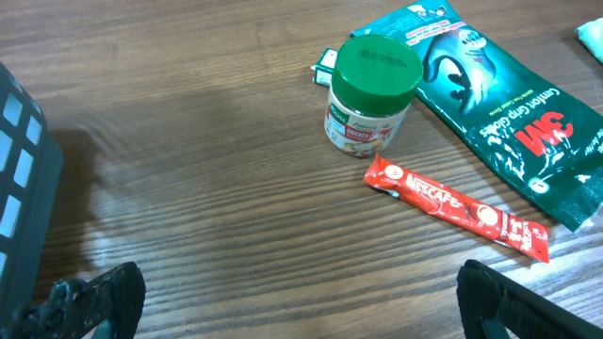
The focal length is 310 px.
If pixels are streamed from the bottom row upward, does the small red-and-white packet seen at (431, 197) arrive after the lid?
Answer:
no
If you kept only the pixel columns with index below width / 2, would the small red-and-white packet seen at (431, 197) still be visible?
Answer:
no
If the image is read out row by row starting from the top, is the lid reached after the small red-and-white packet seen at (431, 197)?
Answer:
no
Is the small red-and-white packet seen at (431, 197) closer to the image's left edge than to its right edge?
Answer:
no
